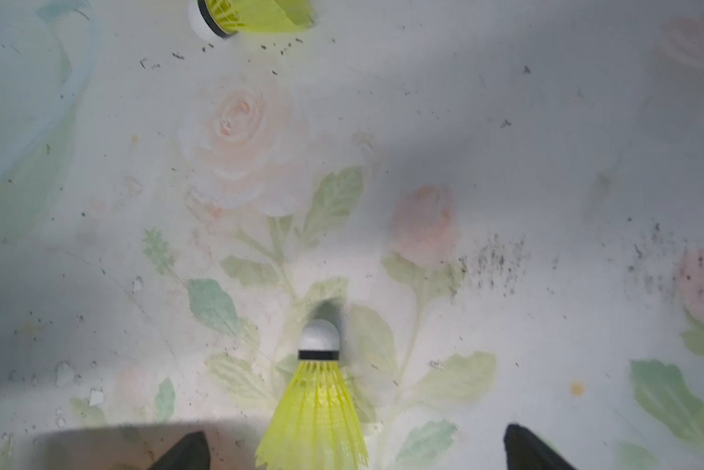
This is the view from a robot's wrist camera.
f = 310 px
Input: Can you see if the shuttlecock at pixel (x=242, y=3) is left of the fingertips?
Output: Yep
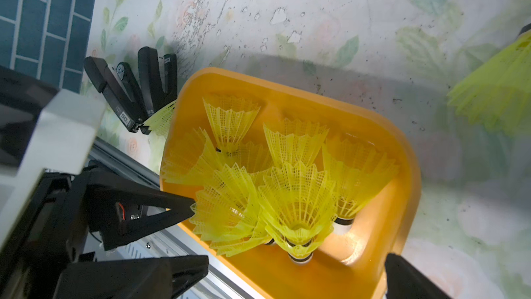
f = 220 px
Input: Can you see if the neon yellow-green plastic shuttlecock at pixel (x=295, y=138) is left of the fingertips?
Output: Nope
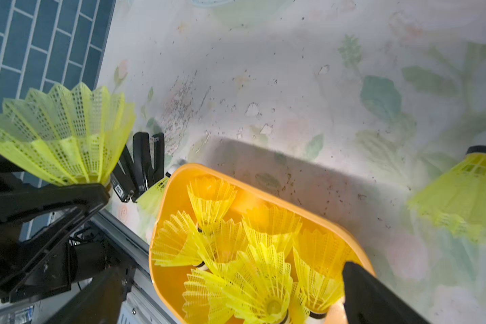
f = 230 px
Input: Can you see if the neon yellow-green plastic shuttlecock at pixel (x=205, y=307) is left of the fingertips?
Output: Yep
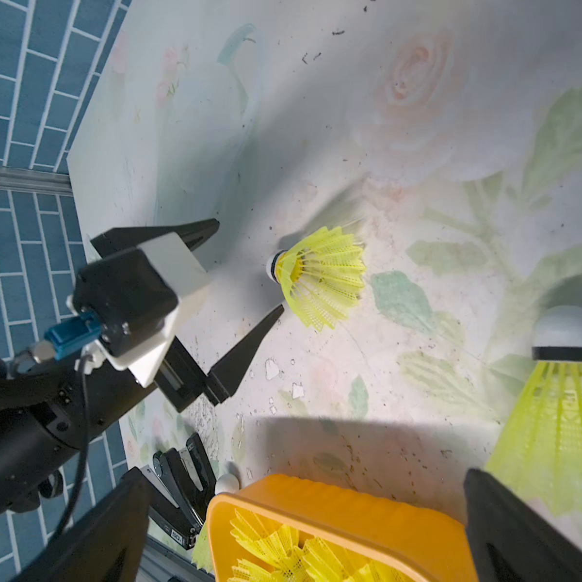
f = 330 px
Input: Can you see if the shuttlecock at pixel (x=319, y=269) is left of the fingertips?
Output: Nope
